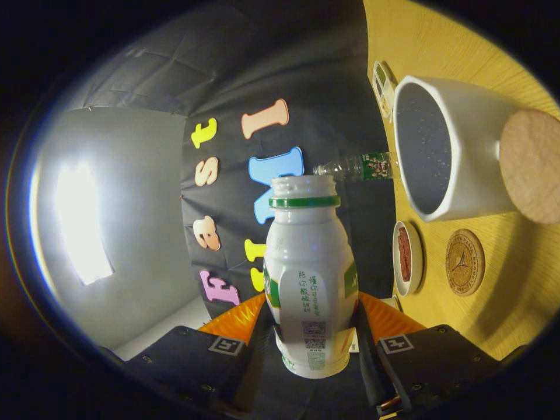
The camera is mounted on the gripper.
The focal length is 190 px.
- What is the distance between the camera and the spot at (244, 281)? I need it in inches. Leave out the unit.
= 35.0
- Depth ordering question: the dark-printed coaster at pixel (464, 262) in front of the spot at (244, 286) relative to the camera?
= Yes.
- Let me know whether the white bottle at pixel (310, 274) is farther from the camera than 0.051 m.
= Yes.
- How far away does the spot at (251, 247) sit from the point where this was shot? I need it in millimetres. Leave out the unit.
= 842
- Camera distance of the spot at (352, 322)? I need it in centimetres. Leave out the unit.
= 9.8
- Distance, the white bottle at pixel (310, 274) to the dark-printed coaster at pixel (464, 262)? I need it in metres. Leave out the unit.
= 0.208
